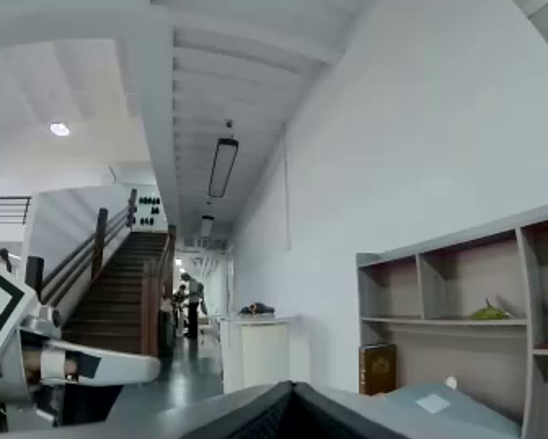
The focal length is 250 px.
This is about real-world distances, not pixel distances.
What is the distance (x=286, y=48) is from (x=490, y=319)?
1.78 m

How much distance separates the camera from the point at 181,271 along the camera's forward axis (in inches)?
208.50

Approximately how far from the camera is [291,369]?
177.1 centimetres

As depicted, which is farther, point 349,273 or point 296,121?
point 296,121

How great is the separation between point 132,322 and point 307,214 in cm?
288.0

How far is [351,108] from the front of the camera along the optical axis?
1.36 m

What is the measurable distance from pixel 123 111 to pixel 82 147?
1.11 metres

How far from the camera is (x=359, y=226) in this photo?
3.903ft

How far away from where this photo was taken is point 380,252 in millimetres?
1020

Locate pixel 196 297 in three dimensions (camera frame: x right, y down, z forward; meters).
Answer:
(-1.697, 1.646, 5.022)

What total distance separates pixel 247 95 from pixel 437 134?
1.75 meters

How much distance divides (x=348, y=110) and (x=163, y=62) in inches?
52.70

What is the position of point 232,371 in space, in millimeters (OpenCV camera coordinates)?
(-367, 1239, 1781)

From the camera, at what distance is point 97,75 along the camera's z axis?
227.3cm

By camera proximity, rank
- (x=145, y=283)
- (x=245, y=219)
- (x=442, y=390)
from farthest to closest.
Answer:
1. (x=245, y=219)
2. (x=145, y=283)
3. (x=442, y=390)

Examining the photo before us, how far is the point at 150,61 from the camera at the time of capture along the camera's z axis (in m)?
1.56

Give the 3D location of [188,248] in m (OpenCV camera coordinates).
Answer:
(-1.881, 0.607, 5.253)

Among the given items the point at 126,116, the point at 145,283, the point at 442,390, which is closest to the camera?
the point at 442,390

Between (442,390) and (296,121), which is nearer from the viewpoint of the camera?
(442,390)

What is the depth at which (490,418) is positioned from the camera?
0.34 metres

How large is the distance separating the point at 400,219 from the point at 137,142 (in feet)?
12.00

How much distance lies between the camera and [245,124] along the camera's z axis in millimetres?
2476

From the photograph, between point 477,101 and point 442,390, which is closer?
point 442,390
